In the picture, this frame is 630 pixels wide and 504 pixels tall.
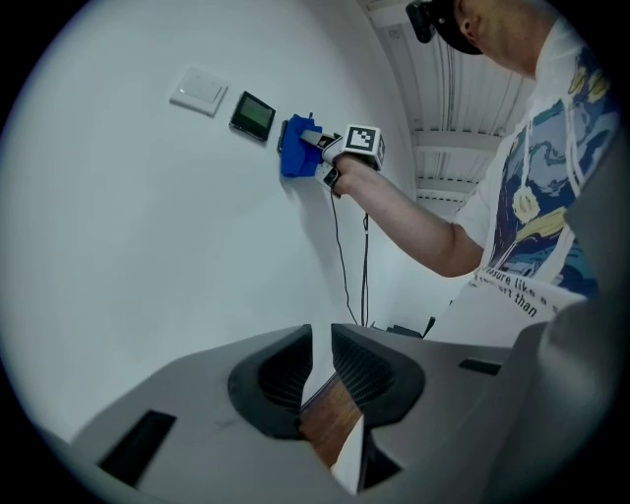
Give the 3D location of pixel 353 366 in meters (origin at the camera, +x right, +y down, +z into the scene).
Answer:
(0.023, 0.071, 0.076)

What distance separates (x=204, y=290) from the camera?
0.23 m

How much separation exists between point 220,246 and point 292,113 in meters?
0.39

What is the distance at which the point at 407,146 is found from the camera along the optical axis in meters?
1.78

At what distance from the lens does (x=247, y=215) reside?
0.29 m

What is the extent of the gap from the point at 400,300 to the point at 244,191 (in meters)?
3.17

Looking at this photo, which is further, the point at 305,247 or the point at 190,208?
the point at 305,247

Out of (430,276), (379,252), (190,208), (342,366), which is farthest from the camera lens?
(430,276)

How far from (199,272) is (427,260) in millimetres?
446

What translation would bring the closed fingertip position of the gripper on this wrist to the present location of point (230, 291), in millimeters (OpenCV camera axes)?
(-184, 31, 167)

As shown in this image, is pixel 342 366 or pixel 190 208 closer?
pixel 342 366

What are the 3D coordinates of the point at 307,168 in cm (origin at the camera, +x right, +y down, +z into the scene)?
(-2.1, -20.1, 33.5)

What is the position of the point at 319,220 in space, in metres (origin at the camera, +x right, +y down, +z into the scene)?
(0.010, -0.098, 0.458)

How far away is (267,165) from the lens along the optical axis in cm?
30.1

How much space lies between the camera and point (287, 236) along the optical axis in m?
0.37

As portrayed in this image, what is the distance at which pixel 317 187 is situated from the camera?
0.43 meters

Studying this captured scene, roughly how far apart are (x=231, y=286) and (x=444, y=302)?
141.17 inches

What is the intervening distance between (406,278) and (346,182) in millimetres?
2932

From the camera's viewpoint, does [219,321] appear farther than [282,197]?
No

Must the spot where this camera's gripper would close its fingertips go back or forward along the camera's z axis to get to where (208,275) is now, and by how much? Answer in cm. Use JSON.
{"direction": "forward", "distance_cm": 13.0}

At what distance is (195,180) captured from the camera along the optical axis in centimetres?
20.0

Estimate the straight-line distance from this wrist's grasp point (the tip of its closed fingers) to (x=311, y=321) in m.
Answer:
0.43

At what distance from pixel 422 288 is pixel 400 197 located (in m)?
3.11

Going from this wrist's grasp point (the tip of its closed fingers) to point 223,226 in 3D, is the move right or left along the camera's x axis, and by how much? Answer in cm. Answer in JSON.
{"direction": "left", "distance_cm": 18.3}

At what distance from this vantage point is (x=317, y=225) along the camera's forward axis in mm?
455

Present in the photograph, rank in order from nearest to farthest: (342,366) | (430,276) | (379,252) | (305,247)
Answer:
(342,366) → (305,247) → (379,252) → (430,276)

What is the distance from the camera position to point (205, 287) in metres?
0.24
